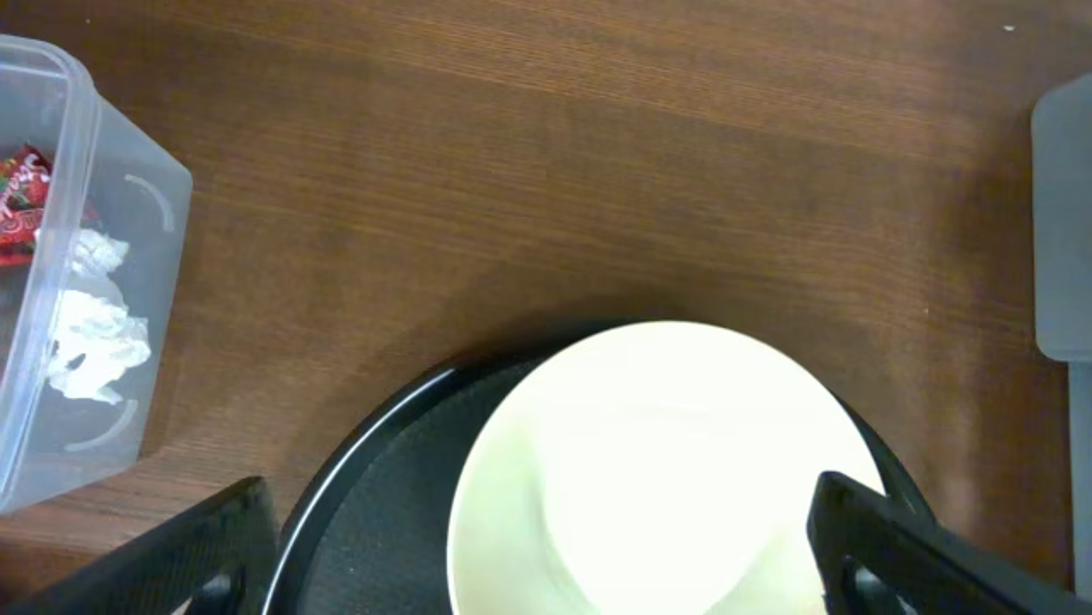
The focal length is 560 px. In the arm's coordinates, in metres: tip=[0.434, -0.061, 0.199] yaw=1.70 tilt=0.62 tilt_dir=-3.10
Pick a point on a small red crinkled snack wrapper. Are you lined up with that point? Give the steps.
Small red crinkled snack wrapper: at (28, 210)
Where the gripper would land, going straight down: (520, 436)
Gap right in the image: about -0.243 m
Gap up in the image: about 0.105 m
Image right, in the arm's axes = (cos(yaw), sin(yaw)) = (cos(1.70), sin(1.70)) = (-0.129, 0.992)
Image up, in the arm's axes = (-sin(yaw), cos(yaw)) = (-0.992, -0.129)
Move = gap right * image right + gap up * image up = -0.243 * (-0.129, 0.992) + 0.105 * (-0.992, -0.129) = (-0.073, -0.255) m
Target = tip + move = (0.434, -0.061) + (-0.073, -0.255) = (0.361, -0.316) m
Length of the move = sqrt((-0.073)^2 + (-0.255)^2) = 0.265 m
Lined up (within 0.02 m)? 0.265 >= 0.02, so no
